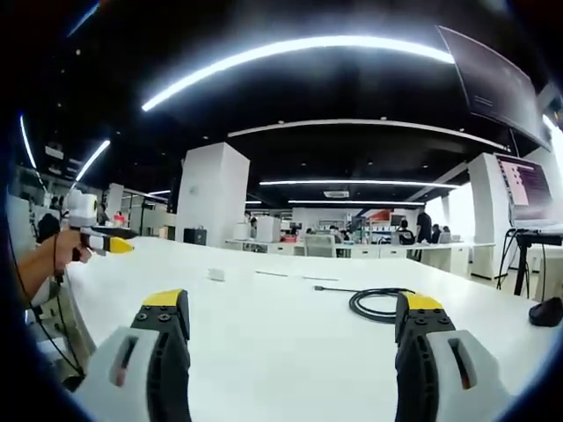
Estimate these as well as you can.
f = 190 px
The point at x=241, y=216 appears at a camera distance of 3.79 m.
The point at x=182, y=127 appears at a camera distance of 2.80 m.
The point at x=195, y=331 appears at a camera distance of 0.19 m.
The point at x=345, y=200 appears at a camera distance of 5.40 m.
The point at x=295, y=184 appears at a camera distance of 5.38 m.
The point at x=380, y=214 appears at a camera distance of 5.35 m.
The distance from the camera to the point at x=245, y=176 is 3.97 m.
Measured point to point, the point at x=380, y=214 and the point at x=241, y=216 are 4.12 m apart.
